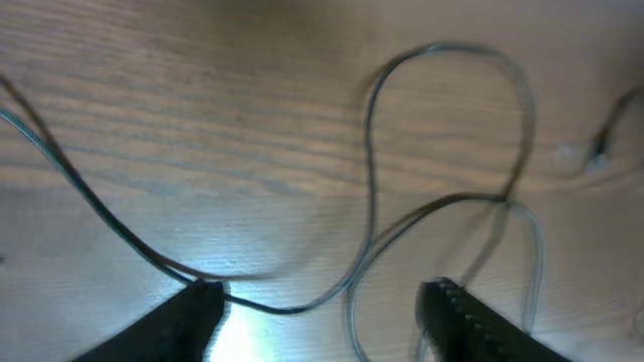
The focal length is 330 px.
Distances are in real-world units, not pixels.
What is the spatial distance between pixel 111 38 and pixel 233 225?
14.9 cm

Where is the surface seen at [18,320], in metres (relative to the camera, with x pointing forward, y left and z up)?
(0.209, 0.197, -0.090)

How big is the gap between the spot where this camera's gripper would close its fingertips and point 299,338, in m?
0.205

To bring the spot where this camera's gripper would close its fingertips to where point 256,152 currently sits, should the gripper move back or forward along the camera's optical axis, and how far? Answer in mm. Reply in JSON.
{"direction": "forward", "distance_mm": 152}

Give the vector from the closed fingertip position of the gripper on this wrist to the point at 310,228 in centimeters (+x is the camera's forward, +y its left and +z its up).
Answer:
(17.2, 1.0, -0.5)

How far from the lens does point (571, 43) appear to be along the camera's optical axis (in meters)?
0.341

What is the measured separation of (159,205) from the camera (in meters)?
0.229

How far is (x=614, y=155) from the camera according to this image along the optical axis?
379mm

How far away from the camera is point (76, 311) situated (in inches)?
8.63

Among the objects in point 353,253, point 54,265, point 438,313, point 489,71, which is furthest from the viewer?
point 489,71

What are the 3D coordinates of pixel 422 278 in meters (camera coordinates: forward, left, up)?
(0.308, -0.093, -0.091)

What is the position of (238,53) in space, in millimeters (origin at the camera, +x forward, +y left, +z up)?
(236, 62, 93)

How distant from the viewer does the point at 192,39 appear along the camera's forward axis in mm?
226

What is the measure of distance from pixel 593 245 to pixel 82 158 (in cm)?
51.6

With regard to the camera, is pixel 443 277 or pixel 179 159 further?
pixel 443 277

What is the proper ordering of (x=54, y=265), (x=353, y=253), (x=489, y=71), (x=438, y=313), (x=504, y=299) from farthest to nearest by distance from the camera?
1. (x=504, y=299)
2. (x=489, y=71)
3. (x=353, y=253)
4. (x=54, y=265)
5. (x=438, y=313)

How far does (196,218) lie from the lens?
238 mm

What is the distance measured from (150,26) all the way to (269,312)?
0.226 meters

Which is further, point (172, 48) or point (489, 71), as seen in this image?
point (489, 71)

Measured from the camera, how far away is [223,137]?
23.9 cm

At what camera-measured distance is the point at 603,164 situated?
37.4 centimetres

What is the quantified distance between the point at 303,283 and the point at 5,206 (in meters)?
0.205

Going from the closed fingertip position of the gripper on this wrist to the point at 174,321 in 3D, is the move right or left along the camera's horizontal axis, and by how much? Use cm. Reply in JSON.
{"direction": "left", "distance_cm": 3.1}

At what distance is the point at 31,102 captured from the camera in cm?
20.0

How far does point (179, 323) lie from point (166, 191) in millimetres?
179

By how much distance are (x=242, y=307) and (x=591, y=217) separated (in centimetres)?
39.9

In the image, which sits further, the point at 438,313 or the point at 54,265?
the point at 54,265
